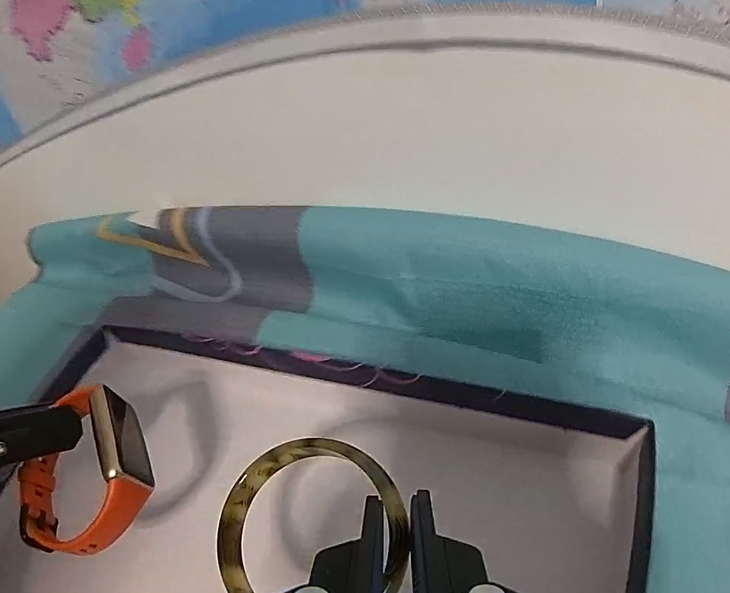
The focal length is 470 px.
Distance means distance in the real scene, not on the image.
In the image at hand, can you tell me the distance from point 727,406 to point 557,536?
131mm

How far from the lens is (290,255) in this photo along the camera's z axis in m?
0.287

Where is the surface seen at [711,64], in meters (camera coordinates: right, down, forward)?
(0.136, -0.106, 0.134)

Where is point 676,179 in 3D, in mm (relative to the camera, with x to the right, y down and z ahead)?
(137, -61, 171)

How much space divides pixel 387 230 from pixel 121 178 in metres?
0.258

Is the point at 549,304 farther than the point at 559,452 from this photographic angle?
Yes

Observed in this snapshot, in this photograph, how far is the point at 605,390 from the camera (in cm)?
18.1

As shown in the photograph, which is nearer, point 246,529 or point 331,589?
point 331,589

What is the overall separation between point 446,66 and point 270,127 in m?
0.114

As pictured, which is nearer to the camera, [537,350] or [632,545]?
[632,545]

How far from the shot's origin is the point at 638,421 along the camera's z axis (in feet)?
0.450

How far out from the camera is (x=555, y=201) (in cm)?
21.0

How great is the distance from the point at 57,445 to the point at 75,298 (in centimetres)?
28.0

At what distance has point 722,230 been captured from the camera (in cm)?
16.9

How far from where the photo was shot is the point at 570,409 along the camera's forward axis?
0.499 feet

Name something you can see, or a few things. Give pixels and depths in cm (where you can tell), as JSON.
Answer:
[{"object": "watch", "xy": [119, 470], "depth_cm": 13.0}, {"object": "tortoiseshell bangle", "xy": [240, 515]}]

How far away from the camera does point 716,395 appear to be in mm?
184

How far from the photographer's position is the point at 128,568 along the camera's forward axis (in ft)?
0.512
